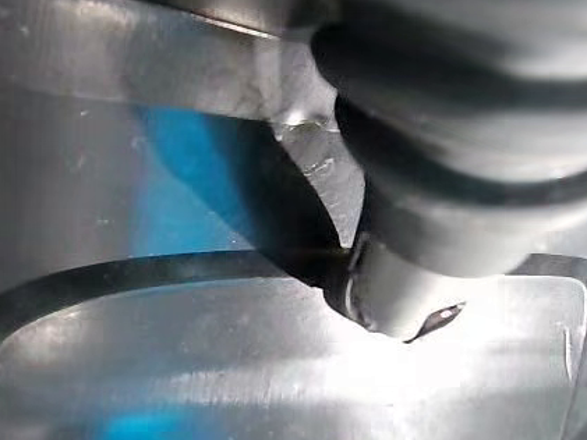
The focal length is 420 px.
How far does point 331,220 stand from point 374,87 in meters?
0.04

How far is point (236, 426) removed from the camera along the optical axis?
110mm

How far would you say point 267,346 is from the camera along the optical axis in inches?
4.12

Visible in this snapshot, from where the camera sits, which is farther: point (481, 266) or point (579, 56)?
point (481, 266)

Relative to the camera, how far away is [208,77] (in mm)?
82

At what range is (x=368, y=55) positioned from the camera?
63 mm

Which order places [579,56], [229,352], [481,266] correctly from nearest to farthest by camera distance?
[579,56]
[481,266]
[229,352]

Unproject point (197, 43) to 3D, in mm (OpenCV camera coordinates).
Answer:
(-19, -34, 79)

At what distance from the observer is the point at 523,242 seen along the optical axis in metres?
0.07

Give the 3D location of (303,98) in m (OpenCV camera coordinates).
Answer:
(0.002, -0.026, 0.090)

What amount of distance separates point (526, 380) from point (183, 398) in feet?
0.35

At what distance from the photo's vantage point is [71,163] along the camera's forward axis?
80 mm

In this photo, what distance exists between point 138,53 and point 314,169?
0.147ft

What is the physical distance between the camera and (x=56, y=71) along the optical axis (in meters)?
0.07

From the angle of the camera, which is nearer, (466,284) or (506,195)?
(506,195)

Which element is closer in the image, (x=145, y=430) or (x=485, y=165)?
(x=485, y=165)

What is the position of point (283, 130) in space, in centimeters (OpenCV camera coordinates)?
(-0.2, -2.0, 9.1)

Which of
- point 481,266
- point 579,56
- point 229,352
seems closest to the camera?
point 579,56

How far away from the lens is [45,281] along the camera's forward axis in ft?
0.28

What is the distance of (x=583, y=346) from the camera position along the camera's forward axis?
0.16m

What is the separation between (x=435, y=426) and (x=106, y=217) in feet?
0.37

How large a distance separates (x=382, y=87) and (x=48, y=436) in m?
0.11

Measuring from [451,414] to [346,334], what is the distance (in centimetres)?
4.9
